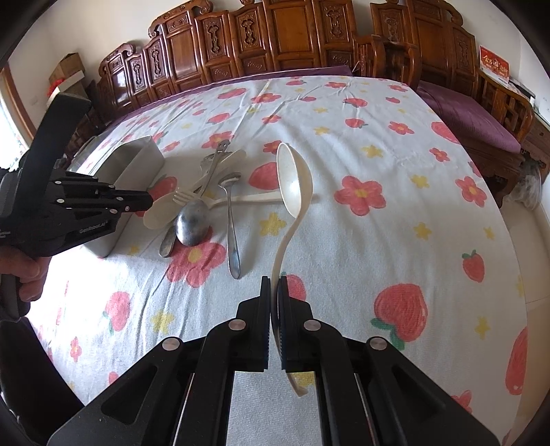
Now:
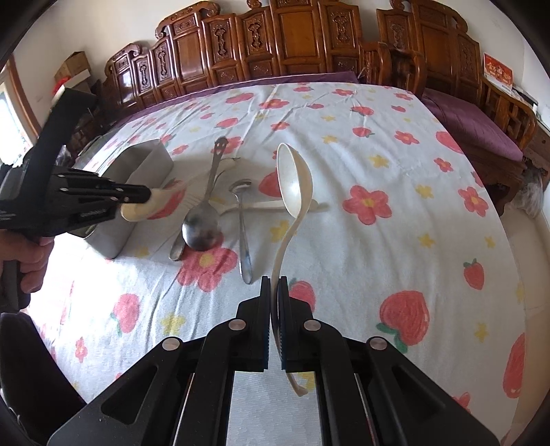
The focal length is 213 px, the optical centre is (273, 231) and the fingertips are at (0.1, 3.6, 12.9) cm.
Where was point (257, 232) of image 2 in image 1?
[245, 225]
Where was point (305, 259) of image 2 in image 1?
[295, 252]
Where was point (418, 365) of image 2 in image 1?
[416, 363]
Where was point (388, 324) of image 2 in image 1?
[384, 319]
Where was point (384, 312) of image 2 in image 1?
[378, 306]
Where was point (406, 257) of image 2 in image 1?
[402, 248]
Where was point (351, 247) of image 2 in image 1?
[343, 239]
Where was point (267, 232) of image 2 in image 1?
[256, 225]
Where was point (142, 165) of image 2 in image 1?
[132, 162]
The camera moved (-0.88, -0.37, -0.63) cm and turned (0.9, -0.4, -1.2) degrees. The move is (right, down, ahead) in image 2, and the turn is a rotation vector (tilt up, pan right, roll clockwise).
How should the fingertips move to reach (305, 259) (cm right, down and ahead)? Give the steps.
Same point in image 1: (295, 252)
Lens distortion: small
With the camera's turn undone = (295, 252) rotated by (-0.9, 0.4, 1.2) degrees = (296, 256)
Shift in x = 296 - 305 = -9 px, too small to triangulate
Depth: about 18.9 cm
Right of the camera = (x - centre x) * depth / focal length = (305 - 273) * 18.9 / 213 = 2.8 cm
Down from the camera = (y - centre y) * depth / focal length = (259 - 231) * 18.9 / 213 = 2.5 cm
Offset = (right, down, depth) - fingertips = (2.8, 2.5, 18.9) - (0.1, 3.6, 12.9) = (2.7, -1.1, 6.0) cm
Between the fingers? no
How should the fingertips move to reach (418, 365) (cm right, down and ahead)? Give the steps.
Same point in image 1: (416, 363)
Lens distortion: too large to triangulate
Depth: about 11.4 cm
Right of the camera: about 11.5 cm
Down from the camera: about 10.7 cm
Offset = (right, down, depth) - fingertips = (11.5, 10.7, 11.4) - (0.1, 3.6, 12.9) = (11.4, 7.1, -1.5) cm
Between the fingers? no
